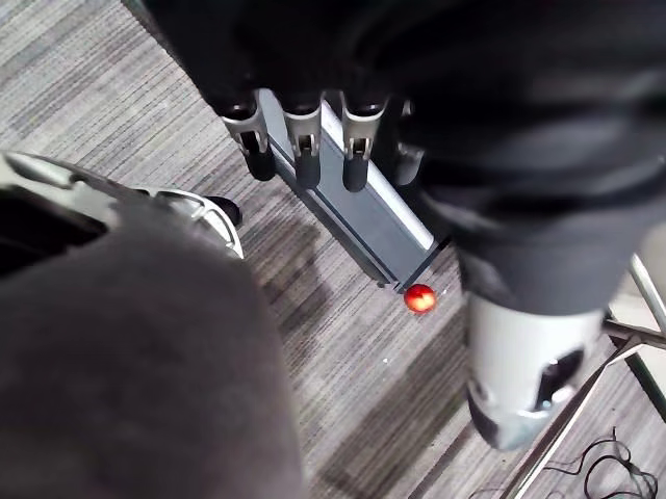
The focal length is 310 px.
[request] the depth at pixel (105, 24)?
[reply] ~51.1 cm
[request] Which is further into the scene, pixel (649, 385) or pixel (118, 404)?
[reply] pixel (649, 385)
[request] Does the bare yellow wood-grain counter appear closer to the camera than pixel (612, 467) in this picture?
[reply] This image doesn't seem to have a bare yellow wood-grain counter in it.
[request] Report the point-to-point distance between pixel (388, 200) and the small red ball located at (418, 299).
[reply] ~22.9 cm
